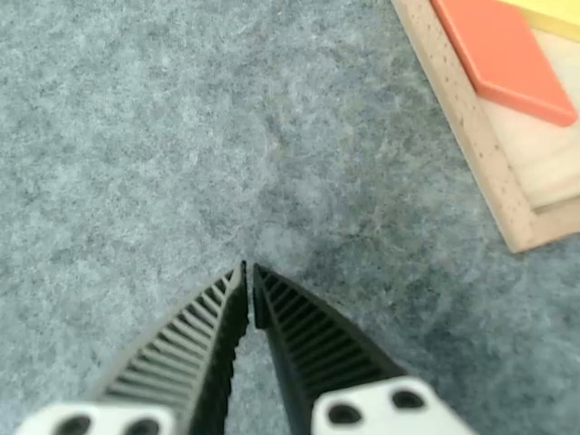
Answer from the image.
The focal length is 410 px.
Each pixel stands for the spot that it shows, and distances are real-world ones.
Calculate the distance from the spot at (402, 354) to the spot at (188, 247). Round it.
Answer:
8 centimeters
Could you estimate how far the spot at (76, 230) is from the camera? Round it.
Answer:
15 centimeters
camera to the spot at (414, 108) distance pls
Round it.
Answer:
14 centimeters
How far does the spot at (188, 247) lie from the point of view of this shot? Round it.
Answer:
14 centimeters
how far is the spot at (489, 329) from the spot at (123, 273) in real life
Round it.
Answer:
12 centimeters
